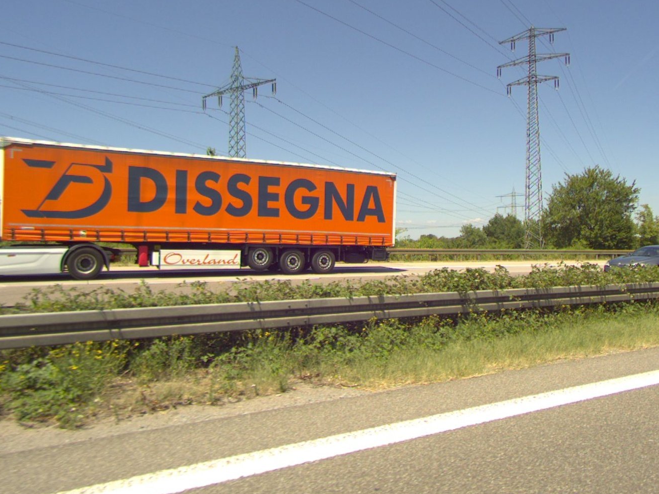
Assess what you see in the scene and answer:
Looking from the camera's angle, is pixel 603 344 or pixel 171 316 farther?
pixel 603 344

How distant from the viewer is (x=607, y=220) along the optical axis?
4262 centimetres

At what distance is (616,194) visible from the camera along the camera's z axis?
44651 millimetres

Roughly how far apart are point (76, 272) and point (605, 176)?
44.0 m

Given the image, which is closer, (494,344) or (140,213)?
(494,344)

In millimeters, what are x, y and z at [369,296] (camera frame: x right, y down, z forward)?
(518, 618, 6380)

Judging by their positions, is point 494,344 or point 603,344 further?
point 603,344

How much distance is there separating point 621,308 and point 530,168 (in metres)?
69.3

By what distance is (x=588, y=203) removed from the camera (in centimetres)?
4365

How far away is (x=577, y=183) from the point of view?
43.6 m

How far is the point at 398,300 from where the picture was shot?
264 inches

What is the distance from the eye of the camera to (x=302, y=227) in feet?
62.0

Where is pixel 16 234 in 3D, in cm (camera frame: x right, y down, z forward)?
(-910, -35, 1483)

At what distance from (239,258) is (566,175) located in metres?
38.1

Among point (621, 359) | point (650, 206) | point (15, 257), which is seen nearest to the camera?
point (621, 359)

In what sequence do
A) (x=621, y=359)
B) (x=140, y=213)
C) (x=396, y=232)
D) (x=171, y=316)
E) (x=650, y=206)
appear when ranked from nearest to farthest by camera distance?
(x=171, y=316) → (x=621, y=359) → (x=140, y=213) → (x=396, y=232) → (x=650, y=206)

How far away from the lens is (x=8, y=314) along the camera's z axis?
15.4 feet

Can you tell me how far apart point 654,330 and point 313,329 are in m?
5.32

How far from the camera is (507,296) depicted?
7.63m

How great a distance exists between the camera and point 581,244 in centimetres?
4098

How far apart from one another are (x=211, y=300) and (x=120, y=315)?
3.36 feet

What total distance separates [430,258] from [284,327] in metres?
23.4

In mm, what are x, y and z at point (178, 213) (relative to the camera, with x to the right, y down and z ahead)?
(-5065, -1099, 16803)
